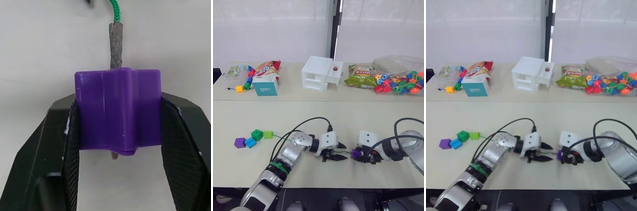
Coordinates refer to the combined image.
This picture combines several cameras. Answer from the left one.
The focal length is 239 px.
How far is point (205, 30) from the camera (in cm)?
10.6
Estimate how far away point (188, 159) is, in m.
0.063
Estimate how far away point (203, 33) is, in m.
0.105
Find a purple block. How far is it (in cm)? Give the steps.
Position in the image: (118, 108)
Edges: (117, 68), (120, 154)
Apparent size = √((120 - 117)² + (154 - 68)²) = 86 px
Actual size ≈ 2.9 cm
Depth = focal length · actual size / apparent size = 239 · 2.9 / 86 = 8.1 cm
